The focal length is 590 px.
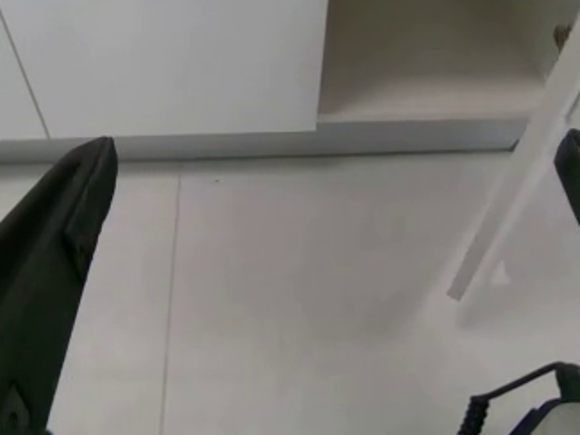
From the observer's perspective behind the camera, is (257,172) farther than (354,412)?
Yes

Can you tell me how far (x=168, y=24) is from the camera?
70.7 centimetres

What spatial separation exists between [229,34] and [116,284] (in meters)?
0.377

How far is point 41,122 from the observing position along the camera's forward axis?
81.4 centimetres

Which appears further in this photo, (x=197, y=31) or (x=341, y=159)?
(x=341, y=159)

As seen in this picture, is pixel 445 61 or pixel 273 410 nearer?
pixel 273 410

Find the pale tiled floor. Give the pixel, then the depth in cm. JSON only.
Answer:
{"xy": [265, 289], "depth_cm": 82.9}

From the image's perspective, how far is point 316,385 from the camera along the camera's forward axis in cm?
74.8

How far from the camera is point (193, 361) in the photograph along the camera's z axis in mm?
762

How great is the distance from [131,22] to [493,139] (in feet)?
2.037

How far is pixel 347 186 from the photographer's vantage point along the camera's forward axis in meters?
0.944

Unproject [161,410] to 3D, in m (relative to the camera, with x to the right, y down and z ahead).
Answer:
(-0.156, 0.236, 0.724)

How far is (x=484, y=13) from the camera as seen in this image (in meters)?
1.033

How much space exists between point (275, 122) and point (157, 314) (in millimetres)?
318

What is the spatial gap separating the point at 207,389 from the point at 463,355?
13.24 inches

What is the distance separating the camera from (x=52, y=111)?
0.797m

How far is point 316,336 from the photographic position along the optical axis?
2.586ft

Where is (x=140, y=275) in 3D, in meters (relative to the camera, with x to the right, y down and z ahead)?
(-0.211, 0.082, 0.836)
